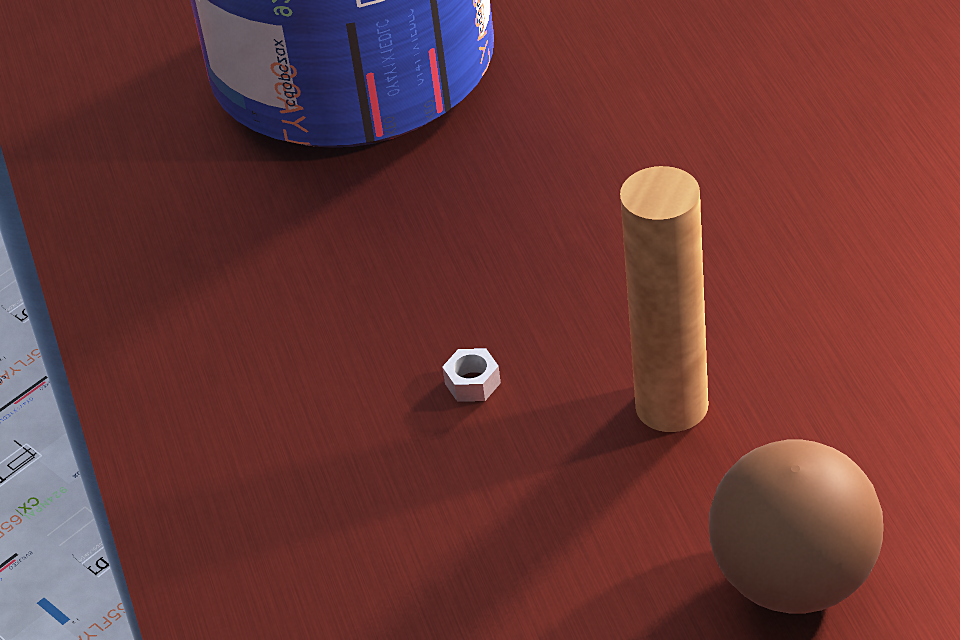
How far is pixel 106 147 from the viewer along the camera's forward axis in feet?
2.30

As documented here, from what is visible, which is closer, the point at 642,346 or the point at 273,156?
the point at 642,346

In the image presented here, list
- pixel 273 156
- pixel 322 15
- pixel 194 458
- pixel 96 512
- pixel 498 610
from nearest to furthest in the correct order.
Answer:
pixel 498 610, pixel 194 458, pixel 322 15, pixel 273 156, pixel 96 512

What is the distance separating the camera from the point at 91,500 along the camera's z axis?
936 mm

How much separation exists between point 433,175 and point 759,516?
187mm

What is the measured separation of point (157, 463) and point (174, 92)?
152 mm

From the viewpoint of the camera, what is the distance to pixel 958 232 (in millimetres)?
640

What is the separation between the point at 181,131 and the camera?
0.70 m

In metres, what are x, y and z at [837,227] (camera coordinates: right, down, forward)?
(0.099, -0.025, 0.646)

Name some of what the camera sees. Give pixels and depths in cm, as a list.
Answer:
- ball [796,526]: 52.7 cm

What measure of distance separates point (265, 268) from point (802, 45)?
177 millimetres

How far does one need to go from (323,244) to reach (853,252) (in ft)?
0.48

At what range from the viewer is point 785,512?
52.8cm

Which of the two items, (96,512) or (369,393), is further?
(96,512)

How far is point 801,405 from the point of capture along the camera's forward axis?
601 mm

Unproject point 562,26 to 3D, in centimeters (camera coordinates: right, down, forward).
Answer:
(2.5, -9.0, 72.1)

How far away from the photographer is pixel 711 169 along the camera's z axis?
66.8cm

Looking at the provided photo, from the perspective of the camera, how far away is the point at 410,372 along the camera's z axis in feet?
2.04
